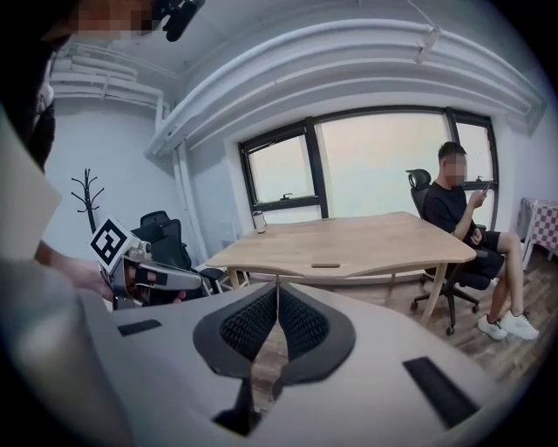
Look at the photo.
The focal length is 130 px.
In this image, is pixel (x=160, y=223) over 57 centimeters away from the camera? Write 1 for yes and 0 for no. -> 1
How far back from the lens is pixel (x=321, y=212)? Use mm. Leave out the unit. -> 1416
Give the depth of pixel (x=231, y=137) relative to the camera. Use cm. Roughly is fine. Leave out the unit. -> 134
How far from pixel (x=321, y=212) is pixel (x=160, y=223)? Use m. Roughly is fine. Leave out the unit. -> 1.70
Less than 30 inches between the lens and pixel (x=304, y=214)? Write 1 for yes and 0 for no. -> 0
